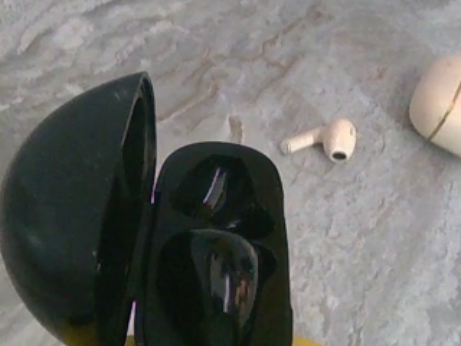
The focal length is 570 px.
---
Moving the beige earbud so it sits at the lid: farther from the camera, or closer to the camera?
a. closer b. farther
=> a.
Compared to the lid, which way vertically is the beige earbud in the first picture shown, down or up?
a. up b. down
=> a.
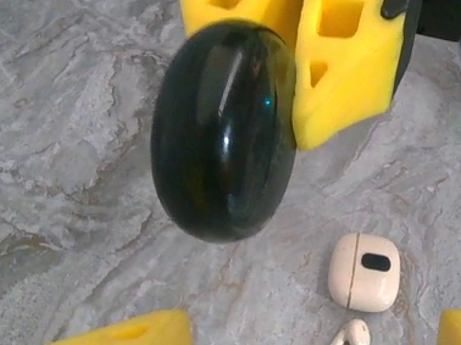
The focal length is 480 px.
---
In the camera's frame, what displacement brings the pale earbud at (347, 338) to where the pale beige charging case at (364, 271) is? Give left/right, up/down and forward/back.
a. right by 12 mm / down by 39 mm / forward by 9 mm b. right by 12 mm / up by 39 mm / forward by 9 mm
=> b.
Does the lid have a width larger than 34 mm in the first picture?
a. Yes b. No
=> b.
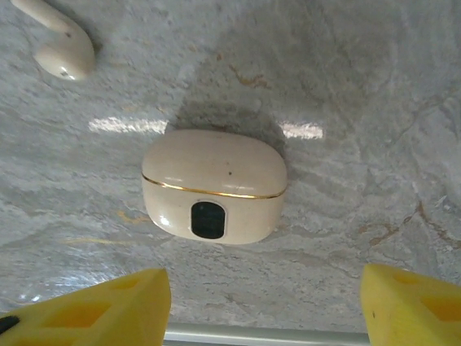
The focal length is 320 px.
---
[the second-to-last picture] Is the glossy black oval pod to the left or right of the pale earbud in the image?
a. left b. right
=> a.
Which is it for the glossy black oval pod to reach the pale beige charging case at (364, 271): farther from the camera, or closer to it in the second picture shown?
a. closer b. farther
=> b.
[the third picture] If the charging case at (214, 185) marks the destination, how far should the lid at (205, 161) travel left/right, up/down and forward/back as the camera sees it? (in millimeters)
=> Right by 3 mm / down by 8 mm / back by 0 mm.
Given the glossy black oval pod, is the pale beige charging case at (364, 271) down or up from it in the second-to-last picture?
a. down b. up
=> a.
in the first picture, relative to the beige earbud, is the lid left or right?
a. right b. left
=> b.
